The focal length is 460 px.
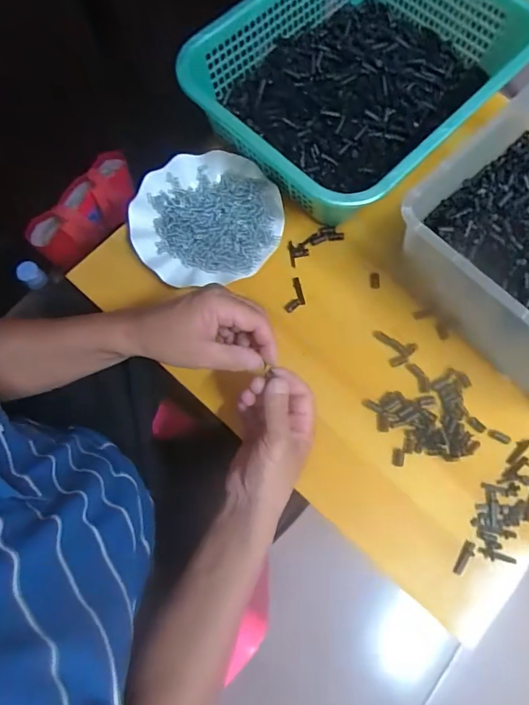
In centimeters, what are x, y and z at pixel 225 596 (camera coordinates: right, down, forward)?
(-3.4, 20.8, 38.9)

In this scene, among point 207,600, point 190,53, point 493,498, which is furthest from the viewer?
point 190,53

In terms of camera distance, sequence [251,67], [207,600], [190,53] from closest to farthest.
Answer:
1. [207,600]
2. [190,53]
3. [251,67]

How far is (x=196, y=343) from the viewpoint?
0.396m

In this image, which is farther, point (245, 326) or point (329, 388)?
point (329, 388)

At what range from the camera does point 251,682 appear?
144.0 cm

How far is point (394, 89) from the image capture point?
0.564 metres

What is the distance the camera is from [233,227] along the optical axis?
545 mm

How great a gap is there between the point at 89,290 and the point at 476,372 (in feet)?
1.531

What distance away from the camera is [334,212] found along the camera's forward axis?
22.09 inches

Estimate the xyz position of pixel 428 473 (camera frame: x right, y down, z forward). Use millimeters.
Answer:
(176, 130, 489)

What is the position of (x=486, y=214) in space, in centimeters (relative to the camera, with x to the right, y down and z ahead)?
(24.1, -15.1, 49.6)

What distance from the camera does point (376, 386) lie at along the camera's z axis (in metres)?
0.513

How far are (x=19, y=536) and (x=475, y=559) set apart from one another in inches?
16.62

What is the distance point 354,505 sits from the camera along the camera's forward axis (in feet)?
1.598

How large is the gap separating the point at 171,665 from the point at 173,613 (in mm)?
37

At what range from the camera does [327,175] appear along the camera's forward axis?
0.540m

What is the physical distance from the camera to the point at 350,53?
1.941 feet

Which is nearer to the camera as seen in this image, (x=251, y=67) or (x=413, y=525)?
(x=413, y=525)

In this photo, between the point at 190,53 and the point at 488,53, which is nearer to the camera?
the point at 190,53

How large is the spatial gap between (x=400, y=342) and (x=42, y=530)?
1.320 feet

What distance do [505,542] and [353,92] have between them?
540 mm

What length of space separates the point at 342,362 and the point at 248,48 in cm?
41.4
